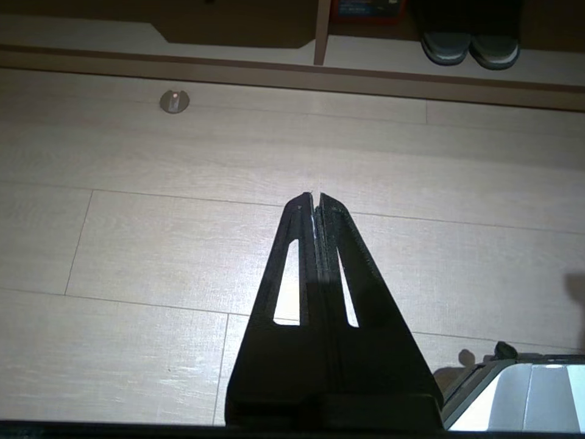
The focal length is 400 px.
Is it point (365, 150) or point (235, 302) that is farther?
point (365, 150)

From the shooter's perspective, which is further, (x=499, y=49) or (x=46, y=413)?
(x=499, y=49)

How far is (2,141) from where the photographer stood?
2.479ft

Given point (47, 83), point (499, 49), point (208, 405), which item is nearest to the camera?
point (208, 405)

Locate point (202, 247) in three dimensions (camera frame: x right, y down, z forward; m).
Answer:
(-0.160, 0.049, 0.692)

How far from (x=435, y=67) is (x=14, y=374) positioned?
89.6 cm

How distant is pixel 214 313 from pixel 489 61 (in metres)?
0.653

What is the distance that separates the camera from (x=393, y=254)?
2.269 feet

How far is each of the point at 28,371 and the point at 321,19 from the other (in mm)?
742

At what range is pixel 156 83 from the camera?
79.7cm

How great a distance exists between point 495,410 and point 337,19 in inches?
26.77

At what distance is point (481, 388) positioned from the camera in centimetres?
39.9

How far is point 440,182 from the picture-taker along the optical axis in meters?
0.736

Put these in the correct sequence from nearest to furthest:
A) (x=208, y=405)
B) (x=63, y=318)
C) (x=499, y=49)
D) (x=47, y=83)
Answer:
(x=208, y=405)
(x=63, y=318)
(x=499, y=49)
(x=47, y=83)

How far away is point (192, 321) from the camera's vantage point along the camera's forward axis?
2.129 feet

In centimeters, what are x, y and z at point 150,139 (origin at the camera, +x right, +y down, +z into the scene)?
(-27.6, -15.6, 76.0)

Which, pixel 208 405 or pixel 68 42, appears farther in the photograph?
pixel 68 42

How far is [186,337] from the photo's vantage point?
25.23 inches

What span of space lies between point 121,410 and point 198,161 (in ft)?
1.452

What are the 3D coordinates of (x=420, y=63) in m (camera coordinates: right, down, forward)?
(0.233, -0.284, 0.731)

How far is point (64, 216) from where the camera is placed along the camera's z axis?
710 millimetres

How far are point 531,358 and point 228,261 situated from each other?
0.455 m

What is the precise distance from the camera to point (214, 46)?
0.743m
